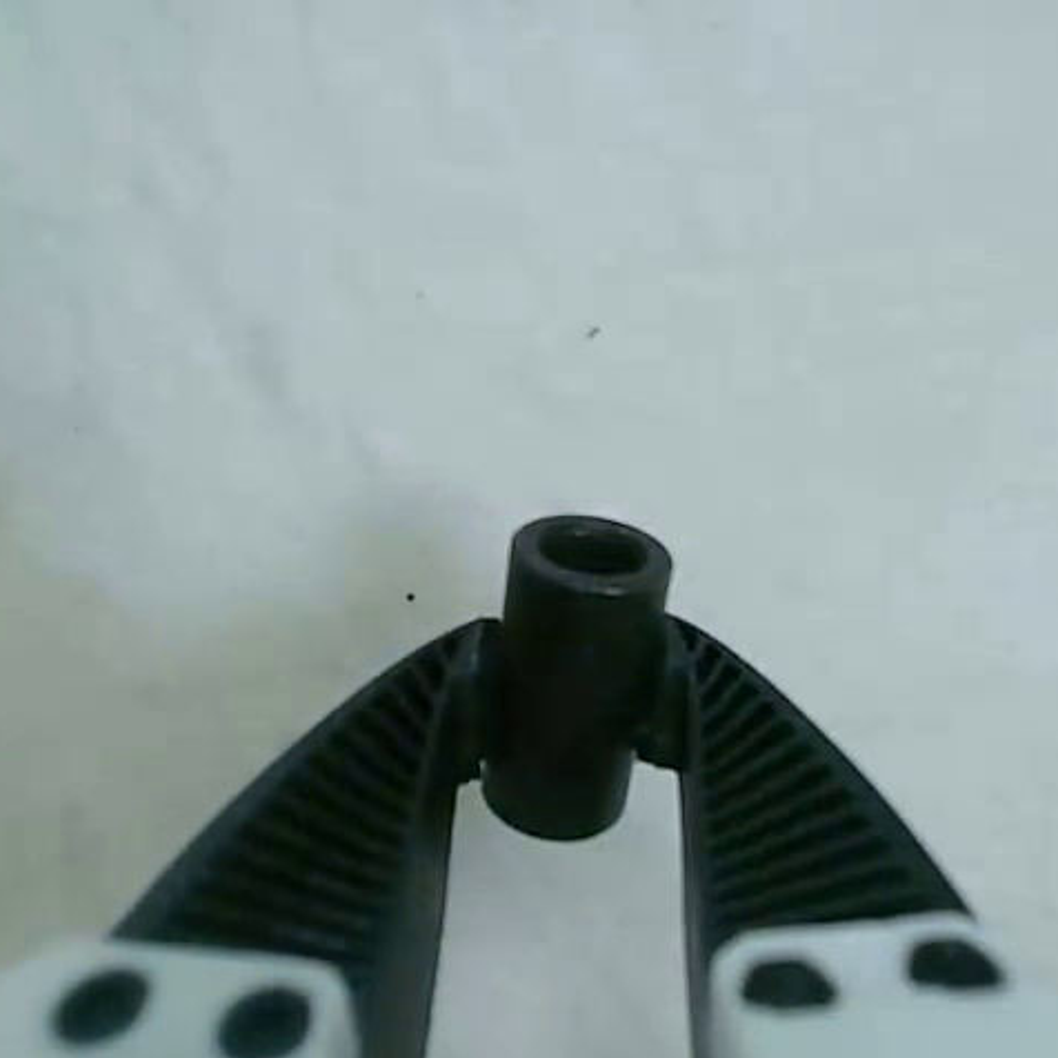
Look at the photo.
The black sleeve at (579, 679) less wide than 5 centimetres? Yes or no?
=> yes
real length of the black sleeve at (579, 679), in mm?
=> 41 millimetres
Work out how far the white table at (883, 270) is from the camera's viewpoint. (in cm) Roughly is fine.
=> 16 centimetres
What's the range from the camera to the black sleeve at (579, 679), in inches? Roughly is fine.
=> 5 inches
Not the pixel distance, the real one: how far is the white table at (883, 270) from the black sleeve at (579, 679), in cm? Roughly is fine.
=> 9 centimetres
